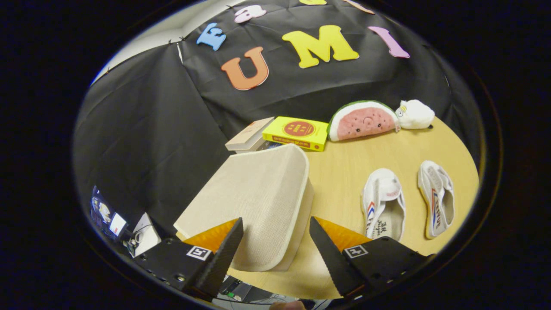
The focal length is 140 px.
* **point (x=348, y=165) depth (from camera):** 40.4 centimetres
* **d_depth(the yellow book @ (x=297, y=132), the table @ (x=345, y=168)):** 15.1 centimetres
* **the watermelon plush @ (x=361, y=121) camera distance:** 43.3 centimetres
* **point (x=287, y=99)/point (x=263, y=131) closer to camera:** point (x=263, y=131)
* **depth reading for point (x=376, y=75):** 47.3 centimetres
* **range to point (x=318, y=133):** 53.4 centimetres
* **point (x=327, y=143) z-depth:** 54.6 centimetres
